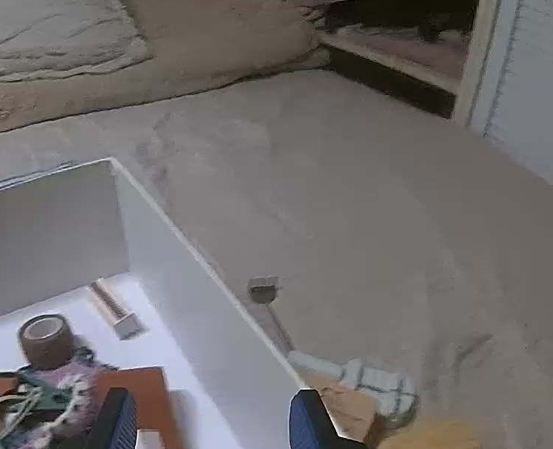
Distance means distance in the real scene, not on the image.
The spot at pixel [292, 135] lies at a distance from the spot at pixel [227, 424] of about 59.6 cm.
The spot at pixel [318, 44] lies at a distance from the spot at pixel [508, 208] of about 71.8 cm.
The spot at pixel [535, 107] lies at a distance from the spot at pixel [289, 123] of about 49.7 cm.
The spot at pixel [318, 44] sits 117.5 cm from the camera.
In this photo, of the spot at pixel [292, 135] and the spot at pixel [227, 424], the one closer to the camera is the spot at pixel [227, 424].
